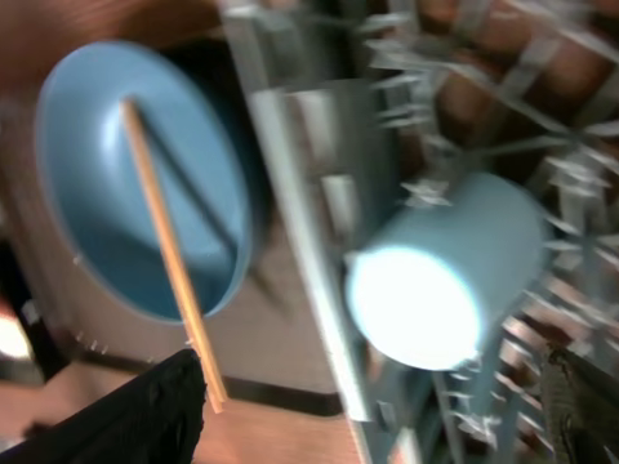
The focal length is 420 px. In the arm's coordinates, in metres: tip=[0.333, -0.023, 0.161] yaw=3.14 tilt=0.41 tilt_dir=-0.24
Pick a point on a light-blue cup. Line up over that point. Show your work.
Light-blue cup: pixel (445, 270)
Where the gripper would land: (433, 274)
Gap right in the picture ≈ 0.004 m
Gap up in the picture ≈ 0.003 m
Picture right, in the arm's axes = (cos(yaw), sin(yaw)) = (cos(3.14), sin(3.14)) = (-1.000, 0.002)
Picture up, in the arm's axes = (-sin(yaw), cos(yaw)) = (-0.002, -1.000)
Move = gap right × picture right + gap up × picture up = 0.004 × (-1.000, 0.002) + 0.003 × (-0.002, -1.000) = (-0.004, -0.003) m
Target = tip + move = (0.333, -0.023) + (-0.004, -0.003) = (0.329, -0.026) m
Length of the move = √((-0.004)² + (-0.003)²) = 0.005 m
Lined up to begin with (within 0.02 m)? 0.005 < 0.02, so yes
